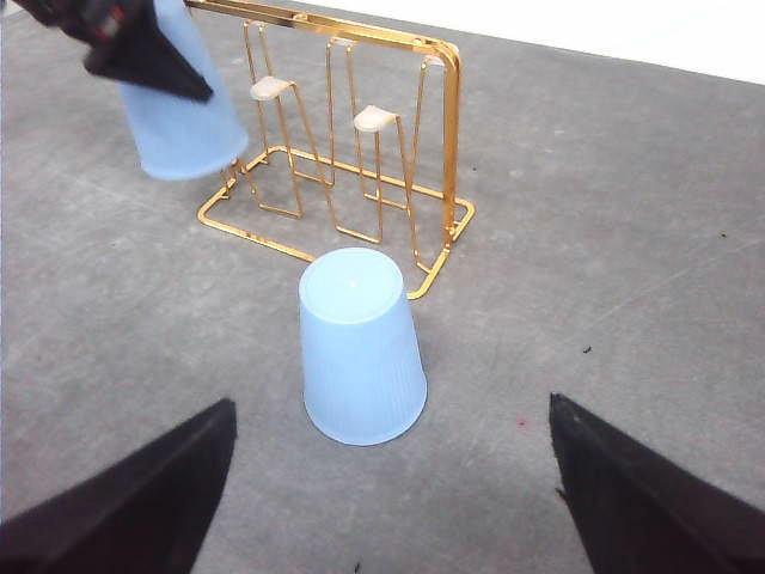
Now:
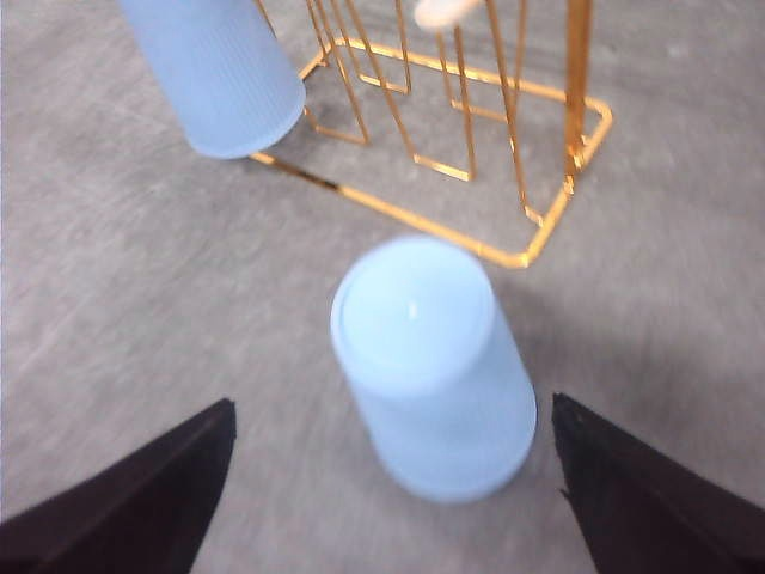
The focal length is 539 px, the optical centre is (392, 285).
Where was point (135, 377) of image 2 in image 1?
[100, 380]
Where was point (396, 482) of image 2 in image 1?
[326, 441]
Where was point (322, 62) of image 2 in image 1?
[263, 160]
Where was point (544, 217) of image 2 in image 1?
[430, 268]
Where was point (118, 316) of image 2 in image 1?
[83, 335]
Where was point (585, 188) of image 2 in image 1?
[457, 251]
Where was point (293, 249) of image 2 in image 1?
[241, 286]
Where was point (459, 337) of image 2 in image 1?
[383, 294]
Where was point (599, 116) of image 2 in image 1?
[465, 208]
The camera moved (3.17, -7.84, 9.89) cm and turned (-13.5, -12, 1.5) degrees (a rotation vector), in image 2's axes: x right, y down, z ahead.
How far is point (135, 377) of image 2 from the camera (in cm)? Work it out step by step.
Match in image 1: (100, 380)
Lens distortion: small
With the camera's turn undone = (100, 380) rotated by (13.5, 12, -1.5) degrees = (237, 255)
Shift in y = 255 - 377 = -122 px
Pixels from centre = 255 - 285 = -30 px
Depth = (focal length × move down - pixels from centre × move ahead) / shift = (539 × (-7.84) - (-30) × 9.89) / (-122) = (-4225.76 - (-296.7)) / (-122) = -3929.06 / (-122) = 32.2 cm
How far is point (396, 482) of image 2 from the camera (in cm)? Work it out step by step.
Match in image 1: (326, 441)
Lens distortion: small
With the camera's turn undone = (326, 441) rotated by (13.5, 12, -1.5) degrees = (443, 309)
Shift in y = 309 - 482 = -173 px
Pixels from centre = 309 - 285 = 24 px
Depth = (focal length × move down - pixels from centre × move ahead) / shift = (539 × (-7.84) - 24 × 9.89) / (-173) = (-4225.76 - 237.36) / (-173) = -4463.12 / (-173) = 25.8 cm
